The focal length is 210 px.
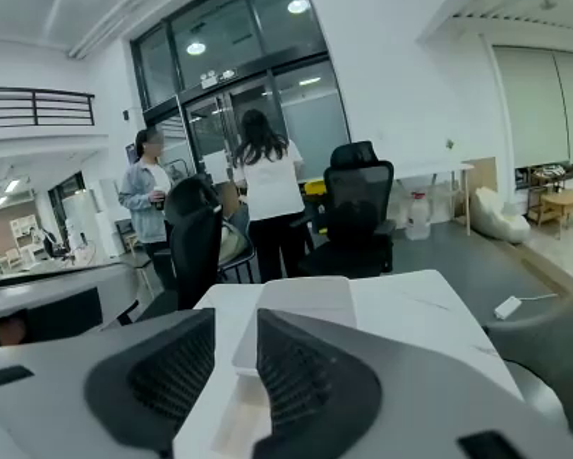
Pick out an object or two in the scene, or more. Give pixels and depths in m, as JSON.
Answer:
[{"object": "box", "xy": [304, 297], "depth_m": 0.443}]

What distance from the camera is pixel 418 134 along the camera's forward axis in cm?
244.9

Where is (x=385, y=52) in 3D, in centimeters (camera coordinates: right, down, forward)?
(137.6, -215.8, 215.7)

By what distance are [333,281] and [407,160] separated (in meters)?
2.75

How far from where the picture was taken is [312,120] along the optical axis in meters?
2.86

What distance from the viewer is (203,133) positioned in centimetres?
313.7

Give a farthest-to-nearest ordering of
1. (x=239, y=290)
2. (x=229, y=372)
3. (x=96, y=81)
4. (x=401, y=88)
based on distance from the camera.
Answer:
(x=96, y=81), (x=401, y=88), (x=239, y=290), (x=229, y=372)

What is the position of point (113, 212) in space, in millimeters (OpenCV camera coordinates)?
(-3399, -275, 3361)

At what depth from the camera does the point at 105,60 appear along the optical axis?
250.2 cm

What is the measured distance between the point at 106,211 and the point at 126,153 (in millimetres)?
1228

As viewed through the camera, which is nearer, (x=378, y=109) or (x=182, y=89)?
(x=378, y=109)

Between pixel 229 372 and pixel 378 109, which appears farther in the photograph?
pixel 378 109

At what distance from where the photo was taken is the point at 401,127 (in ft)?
8.09

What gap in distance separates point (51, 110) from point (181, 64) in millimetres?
2657

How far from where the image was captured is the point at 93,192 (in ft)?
10.56

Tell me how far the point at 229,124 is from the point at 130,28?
2885 millimetres

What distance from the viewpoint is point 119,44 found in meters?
2.38

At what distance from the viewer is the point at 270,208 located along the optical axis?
4.823 ft
